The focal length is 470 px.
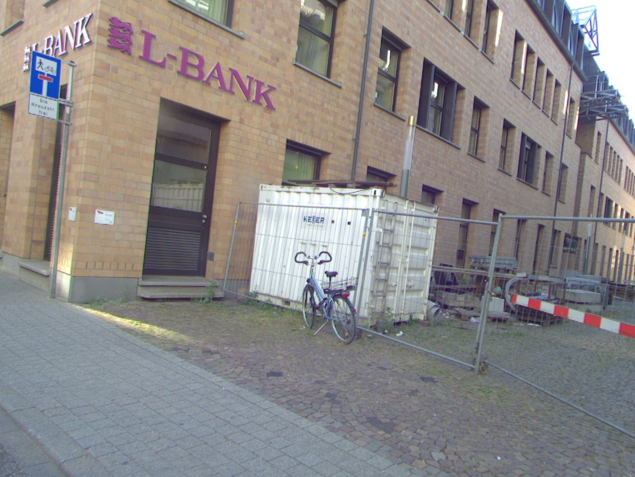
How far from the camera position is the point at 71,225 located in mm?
8220

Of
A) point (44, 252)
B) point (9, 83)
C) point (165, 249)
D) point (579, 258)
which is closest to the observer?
point (165, 249)

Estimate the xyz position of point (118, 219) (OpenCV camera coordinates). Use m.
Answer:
(-3.38, -0.31, 8.44)

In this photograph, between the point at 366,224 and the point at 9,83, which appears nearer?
the point at 366,224

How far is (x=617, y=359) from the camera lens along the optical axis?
7585mm

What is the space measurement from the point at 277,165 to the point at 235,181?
1.19 meters

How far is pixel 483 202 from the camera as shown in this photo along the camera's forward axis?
61.2 feet

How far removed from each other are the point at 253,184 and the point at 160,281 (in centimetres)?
277

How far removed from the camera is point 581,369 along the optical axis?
257 inches

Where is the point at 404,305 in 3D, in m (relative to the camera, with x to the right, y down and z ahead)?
(1.68, 1.24, 8.91)

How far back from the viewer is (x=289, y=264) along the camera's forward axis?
9.26 metres

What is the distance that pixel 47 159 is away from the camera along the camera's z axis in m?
10.0

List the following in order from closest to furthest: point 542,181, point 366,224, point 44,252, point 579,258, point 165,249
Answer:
point 366,224, point 165,249, point 44,252, point 542,181, point 579,258

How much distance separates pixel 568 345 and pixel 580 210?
25377 mm

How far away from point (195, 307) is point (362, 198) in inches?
141

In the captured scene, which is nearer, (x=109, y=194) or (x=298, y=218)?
(x=109, y=194)

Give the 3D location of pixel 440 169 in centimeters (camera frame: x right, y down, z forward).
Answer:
(427, -231, 1597)

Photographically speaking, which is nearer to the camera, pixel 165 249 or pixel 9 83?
pixel 165 249

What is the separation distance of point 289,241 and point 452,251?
9.61m

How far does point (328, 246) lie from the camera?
28.2 ft

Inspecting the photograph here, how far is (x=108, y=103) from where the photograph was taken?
323 inches

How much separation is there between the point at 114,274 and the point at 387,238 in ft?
15.6

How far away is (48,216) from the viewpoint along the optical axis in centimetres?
1013
